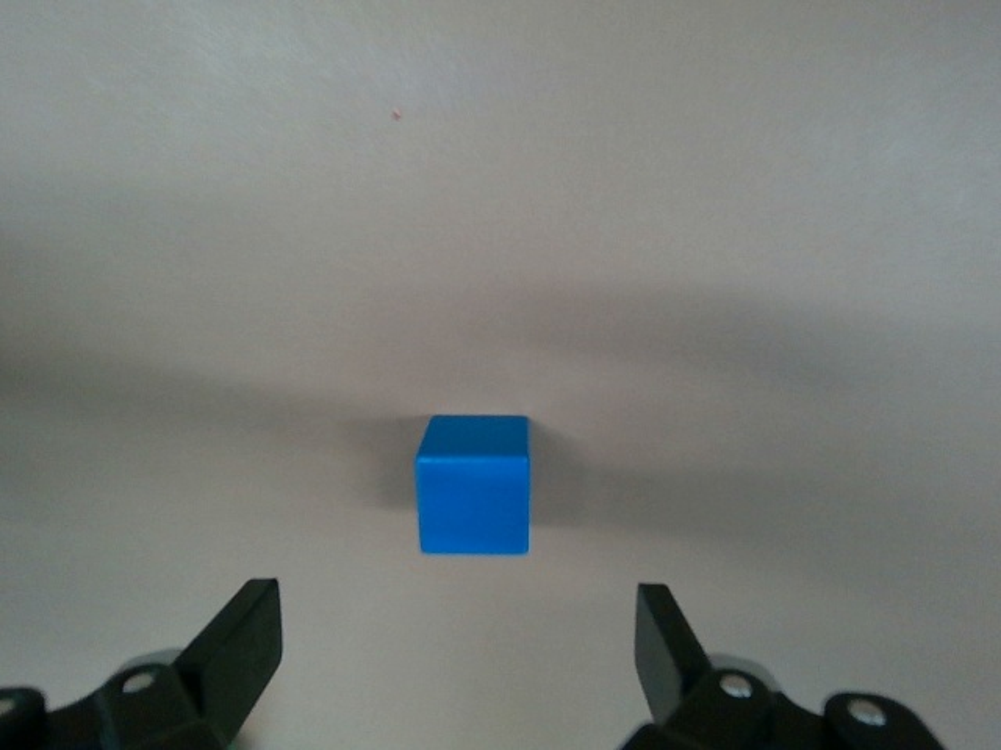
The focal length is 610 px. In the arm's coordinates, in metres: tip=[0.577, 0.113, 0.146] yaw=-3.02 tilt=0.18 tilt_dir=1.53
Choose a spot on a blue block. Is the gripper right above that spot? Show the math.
Blue block: at (471, 464)
Spot straight below the gripper: (484, 436)
Offset right in the picture ≈ -0.005 m
Offset up in the picture ≈ -0.006 m
Picture right, in the arm's axes = (cos(yaw), sin(yaw)) = (cos(-3.02), sin(-3.02)) = (-0.993, -0.121)
Picture up, in the arm's axes = (-sin(yaw), cos(yaw)) = (0.121, -0.993)
Move = offset right * picture right + offset up * picture up = -0.005 * (-0.993, -0.121) + (-0.006) * (0.121, -0.993) = (0.004, 0.007) m
New position = tip + move = (0.577, 0.113) + (0.004, 0.007) = (0.581, 0.120) m
Length of the move = sqrt(0.004^2 + 0.007^2) = 0.008 m
Lined up (within 0.02 m)? 0.008 < 0.02, so yes
